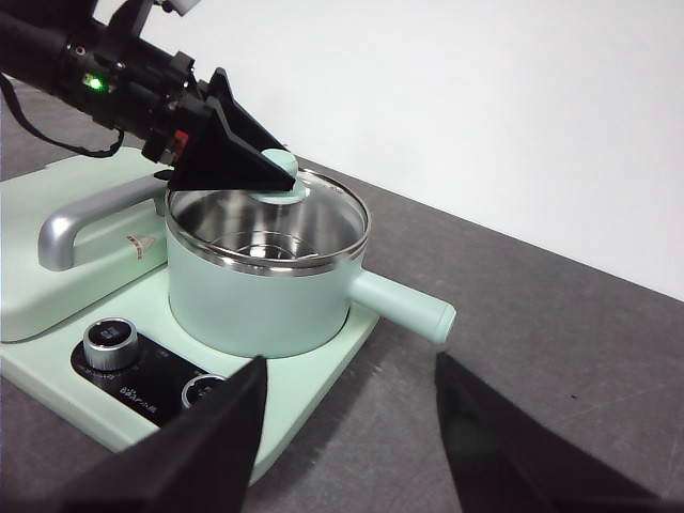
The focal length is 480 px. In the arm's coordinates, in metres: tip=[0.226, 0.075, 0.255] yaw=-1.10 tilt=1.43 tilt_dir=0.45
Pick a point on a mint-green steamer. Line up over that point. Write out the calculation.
Mint-green steamer: at (255, 304)
Where the gripper would land: below the image
Offset right in the image ≈ -0.048 m
Offset up in the image ≈ 0.181 m
Image right, in the arm's axes = (cos(yaw), sin(yaw)) = (cos(-1.10), sin(-1.10)) = (0.454, -0.891)
Image up, in the arm's axes = (-sin(yaw), cos(yaw)) = (0.891, 0.454)
Move = offset right * image right + offset up * image up = -0.048 * (0.454, -0.891) + 0.181 * (0.891, 0.454) = (0.139, 0.125) m
Target = tip + move = (0.226, 0.075) + (0.139, 0.125) = (0.365, 0.200) m
Length of the move = sqrt(0.139^2 + 0.125^2) = 0.187 m
Lined up before moving (within 0.02 m)? 0.187 >= 0.02, so no
